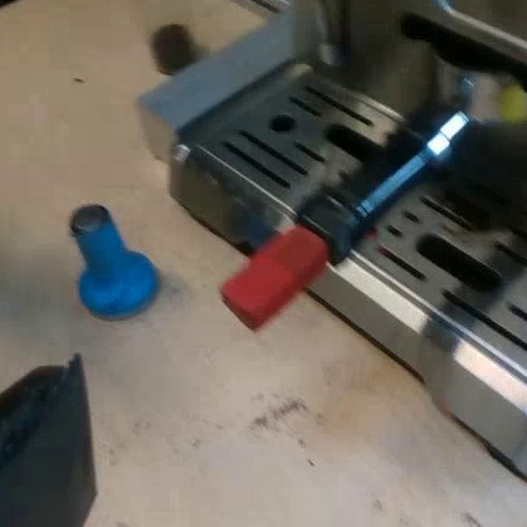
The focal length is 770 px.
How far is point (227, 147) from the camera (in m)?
0.52
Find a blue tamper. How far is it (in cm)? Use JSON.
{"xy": [118, 281], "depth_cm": 48.1}
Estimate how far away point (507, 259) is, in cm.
42.1
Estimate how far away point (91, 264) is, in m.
0.47
